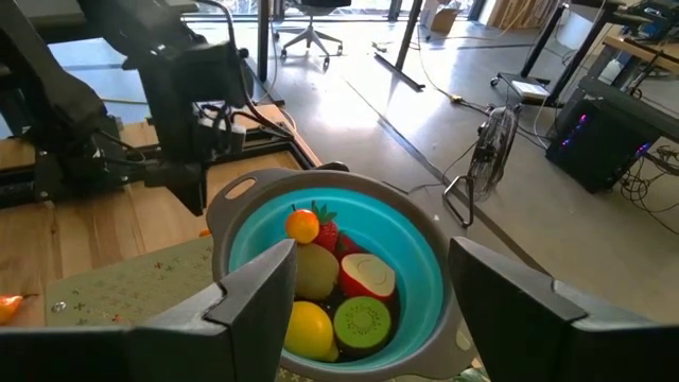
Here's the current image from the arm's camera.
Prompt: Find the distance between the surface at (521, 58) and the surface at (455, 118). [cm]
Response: Approximately 216.8 centimeters.

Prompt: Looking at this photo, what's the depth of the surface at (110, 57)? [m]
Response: Approximately 2.575 meters.

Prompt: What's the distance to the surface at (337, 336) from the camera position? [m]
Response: Approximately 0.270 meters.

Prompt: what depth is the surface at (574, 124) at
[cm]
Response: Approximately 245.5 centimeters.

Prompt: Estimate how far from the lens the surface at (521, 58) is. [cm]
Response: Approximately 424.7 centimeters.

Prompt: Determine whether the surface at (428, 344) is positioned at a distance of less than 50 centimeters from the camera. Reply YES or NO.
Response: YES.

